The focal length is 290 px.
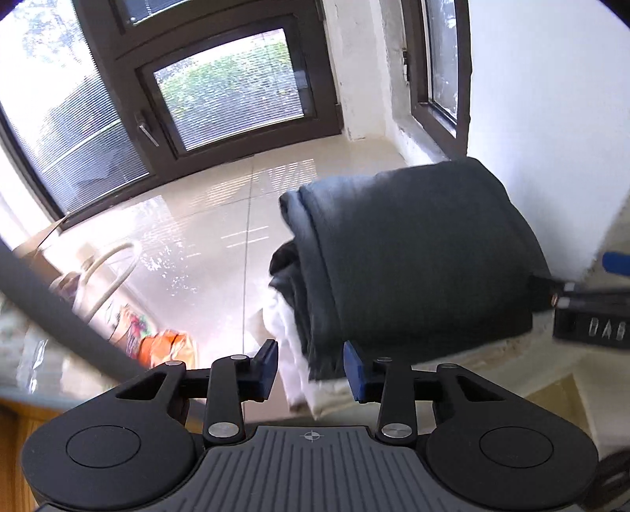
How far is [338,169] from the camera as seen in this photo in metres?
0.85

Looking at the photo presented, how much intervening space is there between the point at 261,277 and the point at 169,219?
470mm

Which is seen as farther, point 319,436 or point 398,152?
point 398,152

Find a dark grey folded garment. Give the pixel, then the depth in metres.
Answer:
(425, 244), 0.248 metres

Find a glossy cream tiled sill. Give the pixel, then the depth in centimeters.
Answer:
(221, 236), 73.7 centimeters

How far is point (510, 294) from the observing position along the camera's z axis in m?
0.23

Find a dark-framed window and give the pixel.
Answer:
(221, 87)

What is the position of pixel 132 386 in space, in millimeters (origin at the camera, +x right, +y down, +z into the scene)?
(-57, 35, 73)

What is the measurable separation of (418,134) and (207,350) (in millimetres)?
712

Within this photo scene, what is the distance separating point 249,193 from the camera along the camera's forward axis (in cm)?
85.1

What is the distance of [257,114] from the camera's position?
0.94 metres

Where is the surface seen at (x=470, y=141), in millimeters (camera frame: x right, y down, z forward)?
(258, -222, 425)

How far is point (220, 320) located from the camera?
1.826 ft

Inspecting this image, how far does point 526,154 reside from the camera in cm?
28.8

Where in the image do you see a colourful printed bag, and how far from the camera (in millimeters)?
[130, 327], 441 millimeters

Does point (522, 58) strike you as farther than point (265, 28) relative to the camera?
No

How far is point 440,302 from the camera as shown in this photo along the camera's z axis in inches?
8.81

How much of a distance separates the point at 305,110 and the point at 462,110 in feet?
2.12

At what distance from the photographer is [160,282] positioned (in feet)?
2.20

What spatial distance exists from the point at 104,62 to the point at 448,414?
49.19 inches

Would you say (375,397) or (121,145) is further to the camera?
(121,145)
